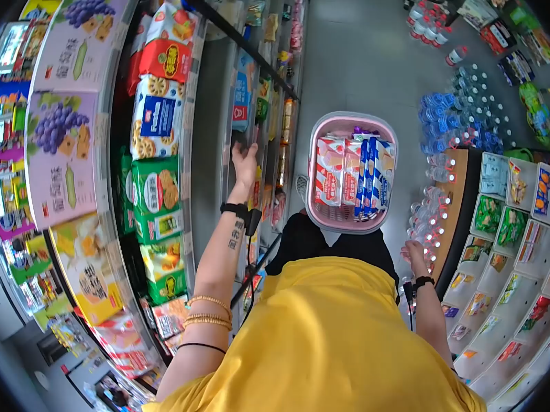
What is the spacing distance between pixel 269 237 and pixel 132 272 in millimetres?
854

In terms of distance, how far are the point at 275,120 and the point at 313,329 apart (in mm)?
941

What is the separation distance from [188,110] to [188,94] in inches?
1.38

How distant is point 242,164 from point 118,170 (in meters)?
0.307

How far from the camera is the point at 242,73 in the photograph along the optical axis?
565 mm

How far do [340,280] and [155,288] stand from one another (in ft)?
1.336

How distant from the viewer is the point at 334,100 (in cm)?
154.1

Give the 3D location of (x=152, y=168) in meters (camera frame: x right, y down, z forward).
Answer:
(-0.225, -0.069, 0.339)

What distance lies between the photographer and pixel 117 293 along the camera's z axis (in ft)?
1.016

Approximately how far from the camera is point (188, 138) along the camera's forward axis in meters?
0.395

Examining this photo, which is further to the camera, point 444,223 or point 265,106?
point 444,223

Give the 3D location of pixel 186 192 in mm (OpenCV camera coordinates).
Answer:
(-189, -29, 423)

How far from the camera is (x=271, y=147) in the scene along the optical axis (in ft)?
3.409

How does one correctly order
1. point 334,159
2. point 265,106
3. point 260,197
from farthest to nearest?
point 260,197
point 265,106
point 334,159

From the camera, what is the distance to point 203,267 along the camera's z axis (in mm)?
409

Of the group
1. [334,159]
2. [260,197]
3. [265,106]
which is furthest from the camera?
[260,197]

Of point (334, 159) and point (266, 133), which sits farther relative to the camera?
point (266, 133)

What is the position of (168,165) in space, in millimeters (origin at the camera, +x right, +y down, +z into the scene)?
(-208, -78, 372)

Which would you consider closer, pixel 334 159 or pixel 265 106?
pixel 334 159

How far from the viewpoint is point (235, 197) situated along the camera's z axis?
0.502 m

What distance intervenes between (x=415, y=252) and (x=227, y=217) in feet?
1.952

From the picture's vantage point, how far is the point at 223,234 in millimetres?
454

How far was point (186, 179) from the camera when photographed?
418mm
